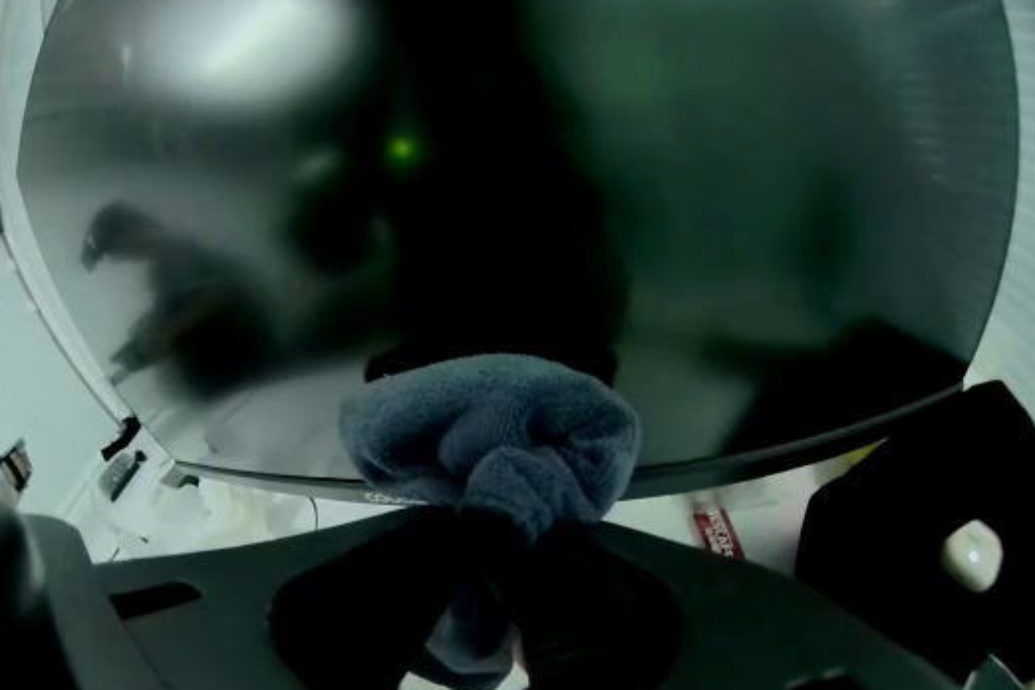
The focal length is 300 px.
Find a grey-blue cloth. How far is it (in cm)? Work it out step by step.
Pixel: (525, 440)
Opposite edges: (465, 509), (512, 357)
Size in pixels = √((512 − 465)² + (509 − 357)²) = 159 px
True size ≈ 4.3 cm
Distance = focal length × true size / size in pixels = 300 × 4.3 / 159 = 8.1 cm
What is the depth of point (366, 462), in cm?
8.7
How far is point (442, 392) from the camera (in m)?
0.086
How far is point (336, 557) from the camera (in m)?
0.048
